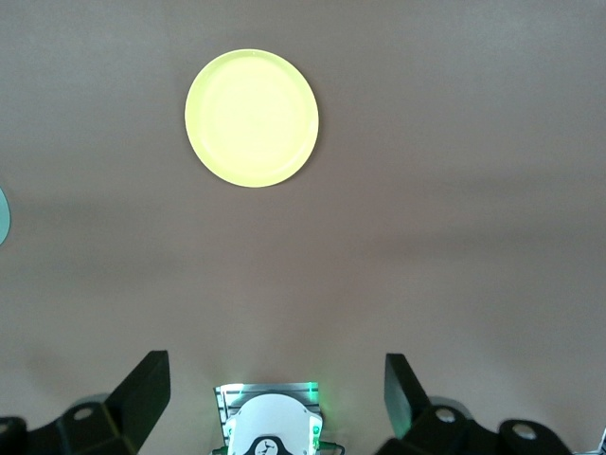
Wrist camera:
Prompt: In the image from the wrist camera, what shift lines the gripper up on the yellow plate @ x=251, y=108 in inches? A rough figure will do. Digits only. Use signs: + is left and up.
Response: (+2, +7)

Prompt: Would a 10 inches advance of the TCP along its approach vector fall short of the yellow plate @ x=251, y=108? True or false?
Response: True

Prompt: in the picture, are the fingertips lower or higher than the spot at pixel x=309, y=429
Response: Higher

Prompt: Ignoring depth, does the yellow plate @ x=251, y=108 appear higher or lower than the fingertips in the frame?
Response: Higher

